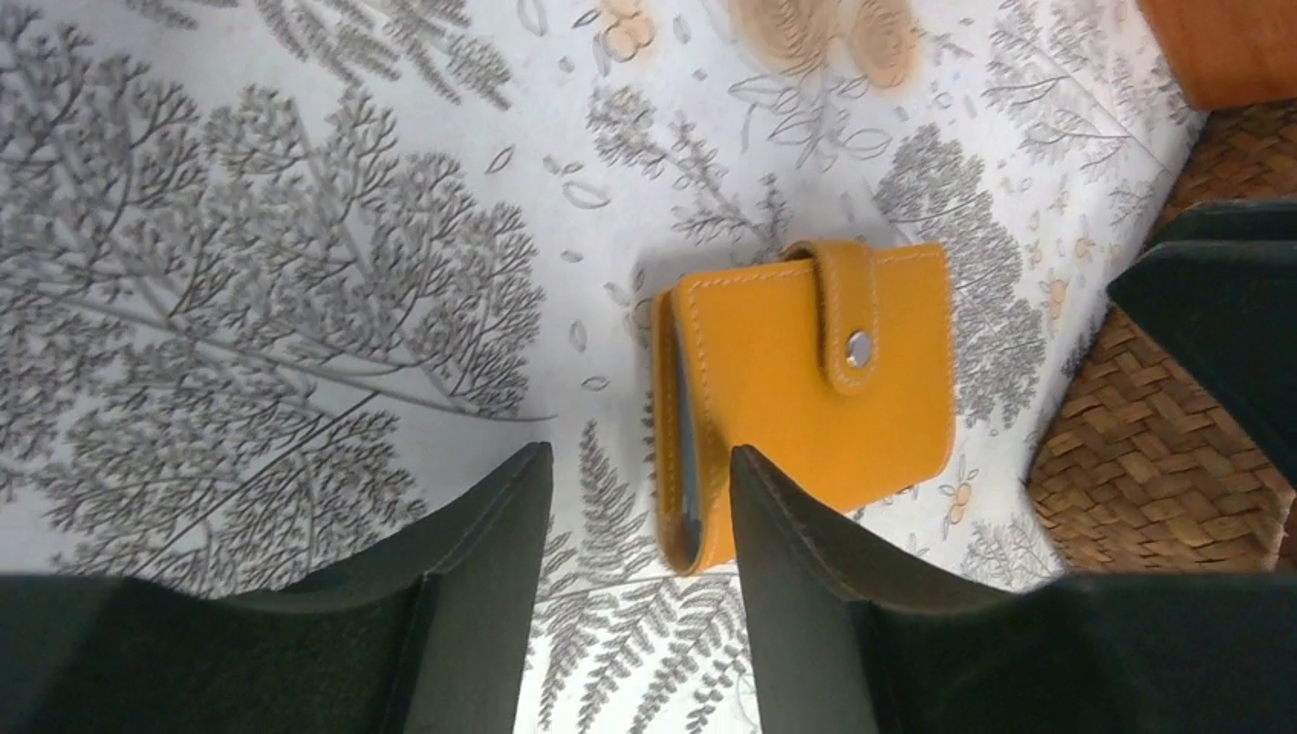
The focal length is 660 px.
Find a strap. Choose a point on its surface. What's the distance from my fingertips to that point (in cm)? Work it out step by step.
Where the fingertips would meet: at (642, 457), depth ≈ 14.9 cm
Strap: at (845, 259), depth ≈ 17.0 cm
Ahead = object depth - fingertip depth = 17.0 - 14.9 = 2.1 cm
Right of the fingertips ≈ 5.2 cm
Down from the fingertips ≈ -4.8 cm
Straight-line distance = √(ahead² + right² + down²) = √(2.1² + 5.2² + (-4.8)²) = 7.4 cm
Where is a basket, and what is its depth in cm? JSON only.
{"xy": [1160, 493], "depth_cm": 24.0}
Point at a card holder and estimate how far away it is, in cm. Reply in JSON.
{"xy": [803, 352], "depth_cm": 16.6}
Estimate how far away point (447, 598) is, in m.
0.072
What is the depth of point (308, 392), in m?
0.123
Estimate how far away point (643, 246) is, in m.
0.159
